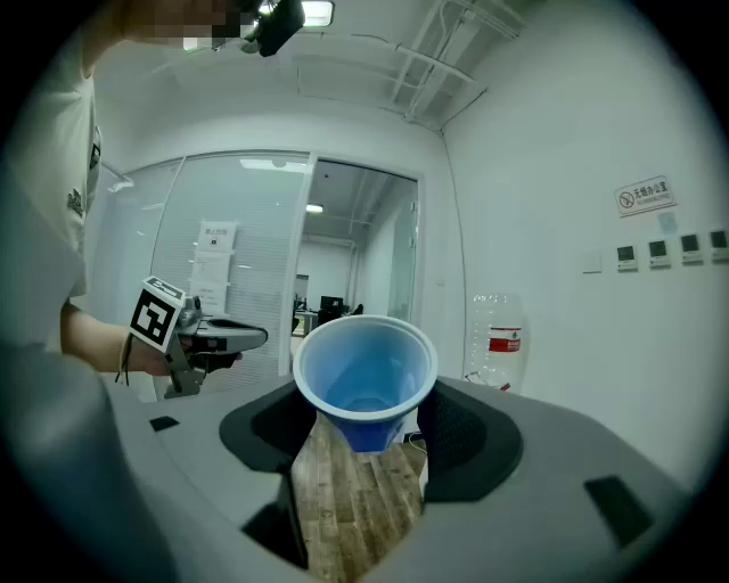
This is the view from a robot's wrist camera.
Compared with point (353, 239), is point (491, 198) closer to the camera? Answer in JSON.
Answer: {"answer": true}
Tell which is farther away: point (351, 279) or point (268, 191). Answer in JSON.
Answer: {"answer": "point (351, 279)"}
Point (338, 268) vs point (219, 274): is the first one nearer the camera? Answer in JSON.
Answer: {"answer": false}
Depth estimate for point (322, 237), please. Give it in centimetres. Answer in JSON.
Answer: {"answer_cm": 480}
